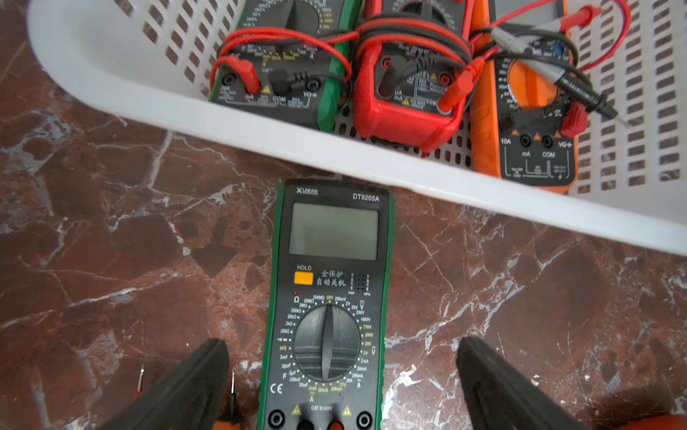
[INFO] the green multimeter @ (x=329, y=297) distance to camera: 6 in
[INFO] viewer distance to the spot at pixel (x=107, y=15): 4 in
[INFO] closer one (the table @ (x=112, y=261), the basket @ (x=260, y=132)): The basket
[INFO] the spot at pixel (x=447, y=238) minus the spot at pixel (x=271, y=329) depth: 2 in
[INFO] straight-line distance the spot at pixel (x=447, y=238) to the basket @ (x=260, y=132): 7 in
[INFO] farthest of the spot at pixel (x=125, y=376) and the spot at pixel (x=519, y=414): The spot at pixel (x=125, y=376)
